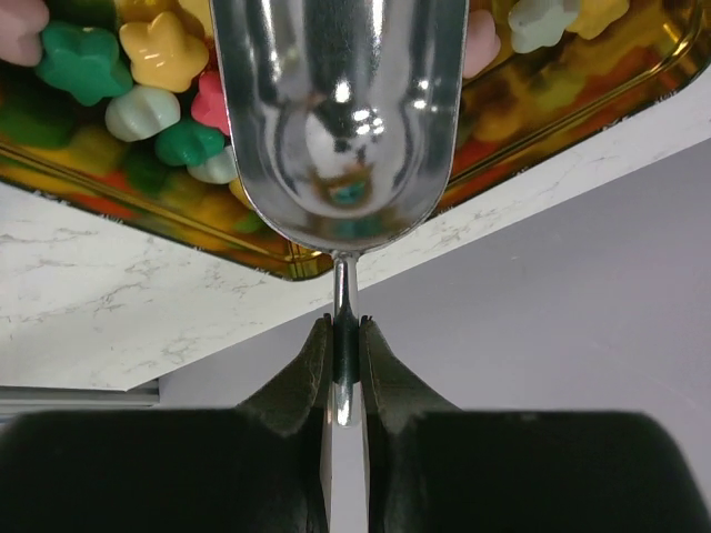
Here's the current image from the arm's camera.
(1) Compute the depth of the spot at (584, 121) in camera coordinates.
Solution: about 159mm
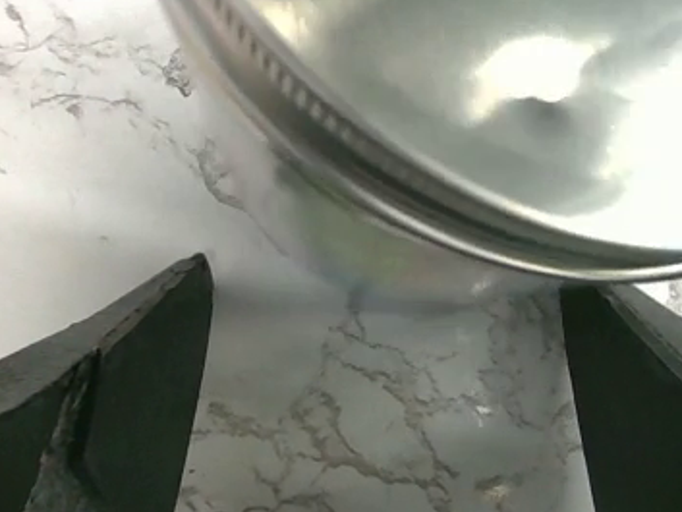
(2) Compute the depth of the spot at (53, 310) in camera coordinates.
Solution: about 159mm
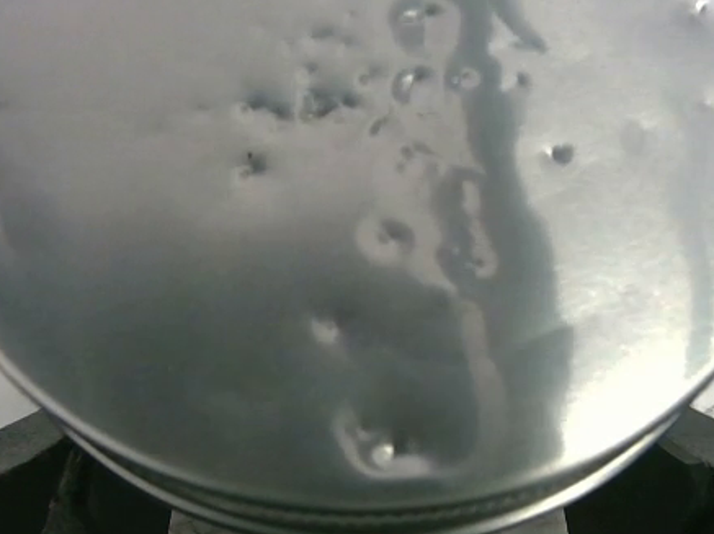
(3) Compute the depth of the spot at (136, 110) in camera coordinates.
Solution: about 63mm
